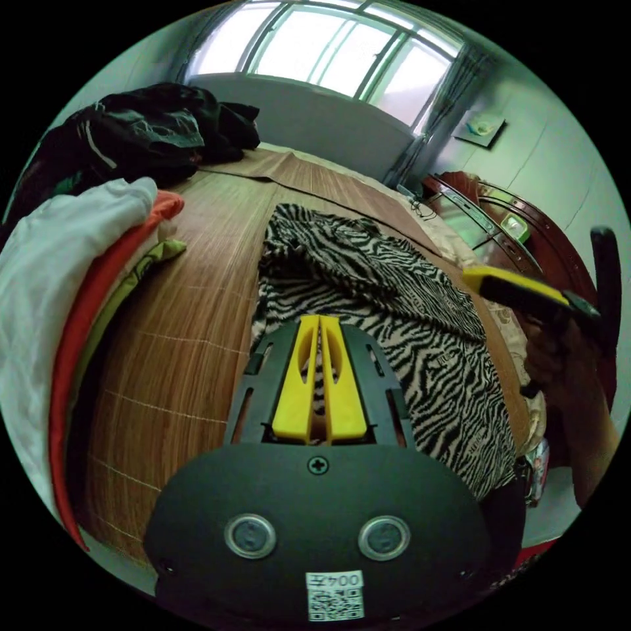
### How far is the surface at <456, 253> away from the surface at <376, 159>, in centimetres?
208.0 cm

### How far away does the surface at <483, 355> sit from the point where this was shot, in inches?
19.9 in

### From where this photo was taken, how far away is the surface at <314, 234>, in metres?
0.414 m

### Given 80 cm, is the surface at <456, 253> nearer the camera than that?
Nope

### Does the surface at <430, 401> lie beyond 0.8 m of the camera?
Nope

